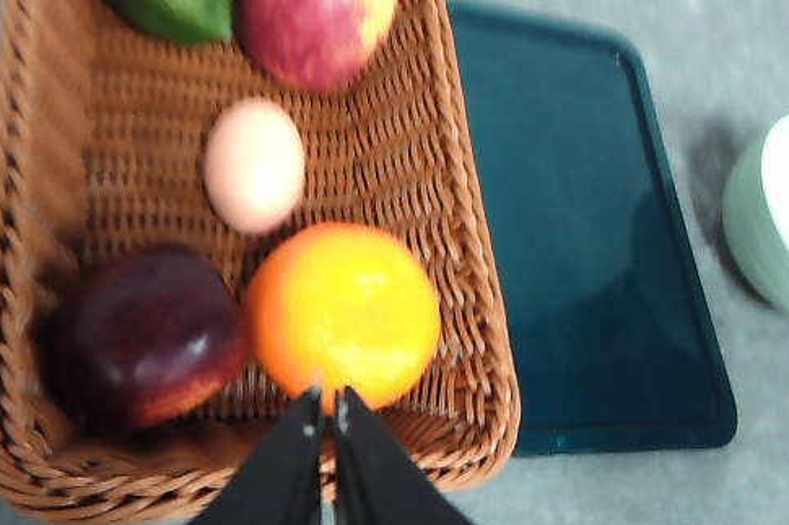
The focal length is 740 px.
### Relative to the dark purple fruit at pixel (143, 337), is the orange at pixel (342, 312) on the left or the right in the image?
Right

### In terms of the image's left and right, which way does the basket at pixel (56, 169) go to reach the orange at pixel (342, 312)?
Right

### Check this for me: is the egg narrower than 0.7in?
No

